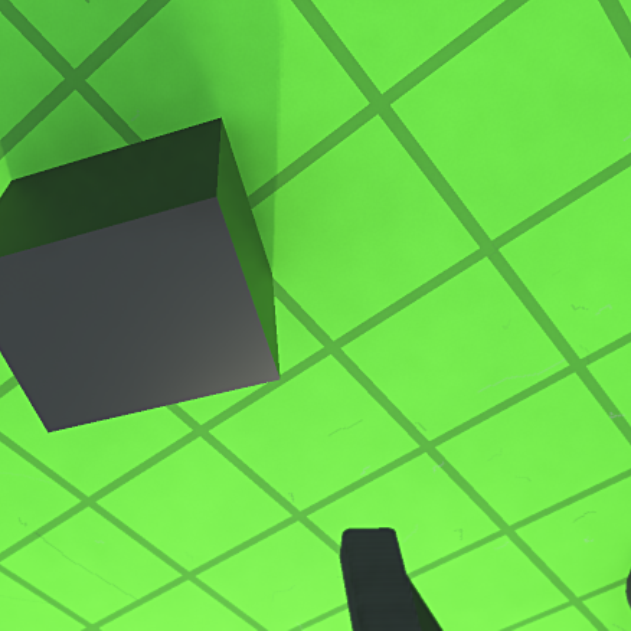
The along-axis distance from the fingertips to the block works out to 5.9 cm.
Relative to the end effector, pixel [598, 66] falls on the right.
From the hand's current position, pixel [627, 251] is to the right.
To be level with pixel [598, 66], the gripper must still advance 10.5 cm.
